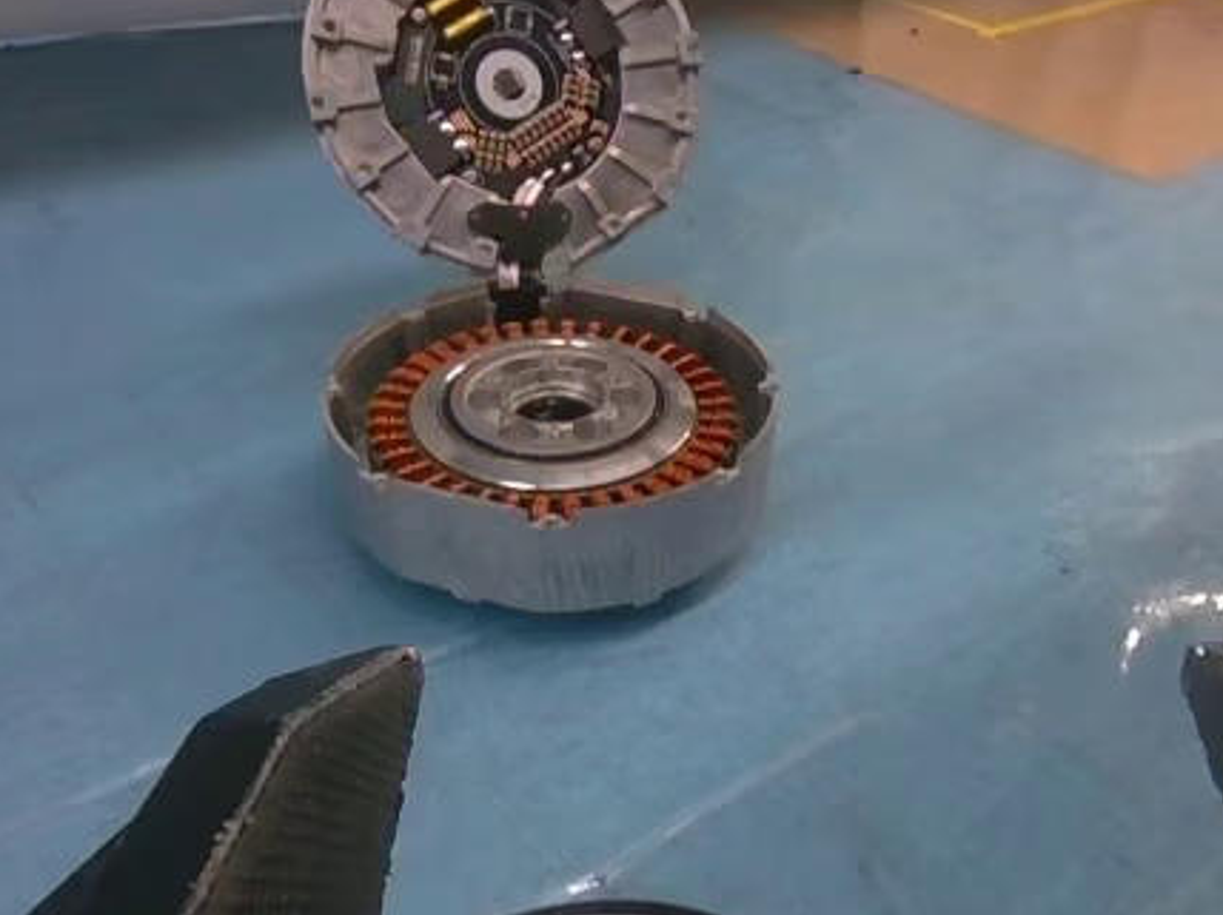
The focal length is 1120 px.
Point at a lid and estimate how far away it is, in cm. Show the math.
Location: (500, 49)
Edges: (306, 81), (697, 81)
Apparent span = 697 − 306 = 391 px
Real span ≈ 9.1 cm
Distance = focal length × real span ÷ apparent span = 1120 × 9.1 ÷ 391 = 26.1 cm
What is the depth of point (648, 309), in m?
0.265
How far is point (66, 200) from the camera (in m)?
0.372
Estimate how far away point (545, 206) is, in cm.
26.4
